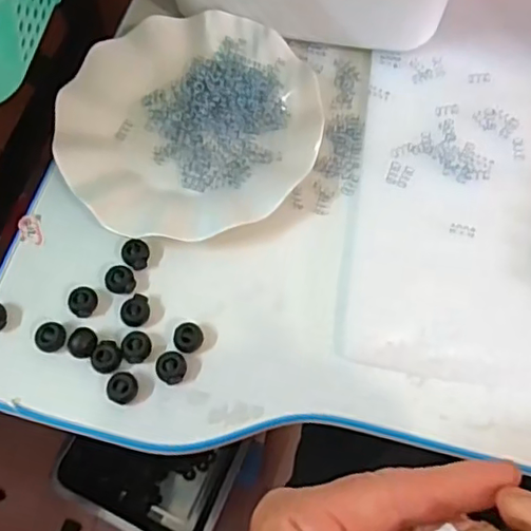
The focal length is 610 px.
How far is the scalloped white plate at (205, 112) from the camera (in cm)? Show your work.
Edge pixels: (54, 126), (323, 126)
Physical size ≈ 19.1 cm
Apparent size = 323 - 54 = 269 px
Depth = focal length * physical size / apparent size = 610 * 19.1 / 269 = 43.3 cm
